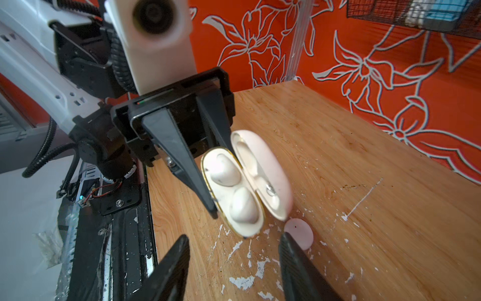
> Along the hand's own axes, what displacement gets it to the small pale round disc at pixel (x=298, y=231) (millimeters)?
The hand-frame displacement from the fingertips to the small pale round disc at pixel (x=298, y=231) is 114 mm to the right, 170 mm down and 135 mm forward.
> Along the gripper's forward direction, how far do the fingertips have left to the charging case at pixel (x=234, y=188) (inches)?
Estimated 0.6 in.
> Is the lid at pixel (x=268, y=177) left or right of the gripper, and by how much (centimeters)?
It's 1.9 cm to the right.
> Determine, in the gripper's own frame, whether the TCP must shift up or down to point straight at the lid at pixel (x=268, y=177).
To aim directly at the lid at pixel (x=268, y=177), the end effector must shift, in its own frame, up.
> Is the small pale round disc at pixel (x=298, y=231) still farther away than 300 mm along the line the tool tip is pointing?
No.
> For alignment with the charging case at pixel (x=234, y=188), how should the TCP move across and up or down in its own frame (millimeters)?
The alignment correction needed for the charging case at pixel (x=234, y=188) in the gripper's own frame is 1 mm to the right and 23 mm up.
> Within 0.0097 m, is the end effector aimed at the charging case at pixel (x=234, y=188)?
No.
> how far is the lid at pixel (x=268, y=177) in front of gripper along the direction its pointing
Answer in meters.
0.011 m or so.
